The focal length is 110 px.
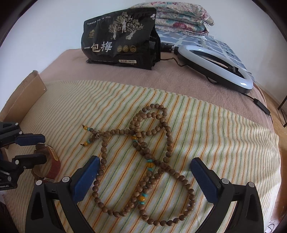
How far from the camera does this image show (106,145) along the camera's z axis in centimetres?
12.3

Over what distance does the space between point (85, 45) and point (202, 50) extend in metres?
0.389

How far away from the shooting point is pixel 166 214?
0.082m

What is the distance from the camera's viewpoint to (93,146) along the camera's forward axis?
0.417 ft

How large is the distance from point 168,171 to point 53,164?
5.59 inches

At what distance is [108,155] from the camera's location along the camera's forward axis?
0.120m

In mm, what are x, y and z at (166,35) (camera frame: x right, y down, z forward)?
(146, -595, 543)

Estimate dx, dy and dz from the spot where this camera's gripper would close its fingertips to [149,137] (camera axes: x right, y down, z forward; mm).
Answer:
(5, -21, 1)

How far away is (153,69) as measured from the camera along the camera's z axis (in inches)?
8.99

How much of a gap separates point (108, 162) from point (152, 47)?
0.225 m

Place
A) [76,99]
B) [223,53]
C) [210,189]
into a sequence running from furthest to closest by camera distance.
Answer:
[223,53]
[76,99]
[210,189]

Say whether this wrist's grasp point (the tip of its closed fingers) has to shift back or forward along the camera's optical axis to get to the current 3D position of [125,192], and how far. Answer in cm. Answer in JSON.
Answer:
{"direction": "back", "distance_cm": 3.2}

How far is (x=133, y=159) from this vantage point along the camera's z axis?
0.384 feet

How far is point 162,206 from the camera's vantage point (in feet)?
0.285

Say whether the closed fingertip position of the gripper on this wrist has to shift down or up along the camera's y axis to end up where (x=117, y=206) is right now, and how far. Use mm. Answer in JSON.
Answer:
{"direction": "down", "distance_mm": 47}

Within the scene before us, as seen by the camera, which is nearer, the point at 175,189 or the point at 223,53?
the point at 175,189

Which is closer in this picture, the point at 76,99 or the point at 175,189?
the point at 175,189

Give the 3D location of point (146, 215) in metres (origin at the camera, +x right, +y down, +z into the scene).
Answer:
(0.002, 0.088, 0.081)

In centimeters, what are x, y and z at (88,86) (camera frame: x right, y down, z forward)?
(-11.6, -7.9, 19.8)

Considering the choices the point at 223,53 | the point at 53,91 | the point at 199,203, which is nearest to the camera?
the point at 199,203

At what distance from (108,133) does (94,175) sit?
5.5cm

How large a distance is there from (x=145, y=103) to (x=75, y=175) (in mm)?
130

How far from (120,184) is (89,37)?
0.358m

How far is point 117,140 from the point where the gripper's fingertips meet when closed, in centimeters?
3.7

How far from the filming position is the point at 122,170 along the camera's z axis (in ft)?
0.363

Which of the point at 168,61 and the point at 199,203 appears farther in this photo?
the point at 168,61

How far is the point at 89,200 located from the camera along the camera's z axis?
0.294 feet
